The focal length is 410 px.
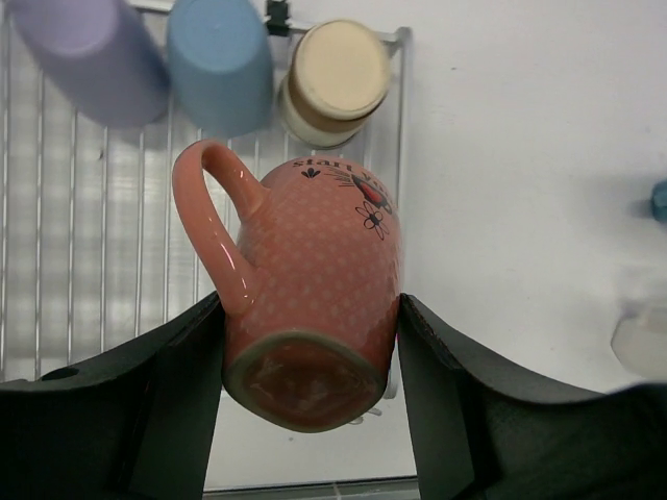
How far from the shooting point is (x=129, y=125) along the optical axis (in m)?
0.310

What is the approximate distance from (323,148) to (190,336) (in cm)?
29.1

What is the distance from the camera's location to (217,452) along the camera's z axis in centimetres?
39.0

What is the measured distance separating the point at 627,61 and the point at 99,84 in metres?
0.545

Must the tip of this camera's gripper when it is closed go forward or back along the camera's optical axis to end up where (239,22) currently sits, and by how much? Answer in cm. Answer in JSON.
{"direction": "forward", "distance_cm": 8.3}

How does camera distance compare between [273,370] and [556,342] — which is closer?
[273,370]

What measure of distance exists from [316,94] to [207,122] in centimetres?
9.2

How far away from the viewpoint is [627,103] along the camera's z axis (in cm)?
46.9

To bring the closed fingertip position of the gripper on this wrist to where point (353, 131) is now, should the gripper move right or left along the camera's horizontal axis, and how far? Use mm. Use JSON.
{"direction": "right", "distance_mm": 23}

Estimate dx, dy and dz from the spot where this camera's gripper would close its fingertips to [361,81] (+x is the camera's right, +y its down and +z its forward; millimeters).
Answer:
(25, -131, 119)

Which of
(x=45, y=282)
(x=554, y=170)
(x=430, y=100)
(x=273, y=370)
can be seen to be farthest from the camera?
(x=554, y=170)

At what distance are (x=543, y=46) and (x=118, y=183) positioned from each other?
461 millimetres

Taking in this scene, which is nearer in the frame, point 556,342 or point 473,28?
point 473,28

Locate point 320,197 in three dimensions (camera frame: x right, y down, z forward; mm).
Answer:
(-4, -19, 138)

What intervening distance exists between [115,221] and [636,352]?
0.553 m

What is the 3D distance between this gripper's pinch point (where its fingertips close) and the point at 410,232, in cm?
28.7

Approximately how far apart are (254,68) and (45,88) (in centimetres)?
22.8

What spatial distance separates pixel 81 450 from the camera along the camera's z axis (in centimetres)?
6.1

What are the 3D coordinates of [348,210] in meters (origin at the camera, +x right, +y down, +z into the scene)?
(0.006, -0.014, 0.136)

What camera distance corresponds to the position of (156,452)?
3.37 inches

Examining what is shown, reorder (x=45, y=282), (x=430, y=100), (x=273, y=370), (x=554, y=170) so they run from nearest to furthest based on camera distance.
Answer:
(x=273, y=370)
(x=45, y=282)
(x=430, y=100)
(x=554, y=170)

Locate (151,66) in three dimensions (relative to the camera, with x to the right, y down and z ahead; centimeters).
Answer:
(-12.2, -12.7, 27.4)

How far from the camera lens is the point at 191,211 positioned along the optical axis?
118 mm

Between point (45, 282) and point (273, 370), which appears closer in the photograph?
point (273, 370)

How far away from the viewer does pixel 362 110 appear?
0.891 feet

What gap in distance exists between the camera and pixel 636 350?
1.458 ft

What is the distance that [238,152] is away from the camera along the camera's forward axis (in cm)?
38.2
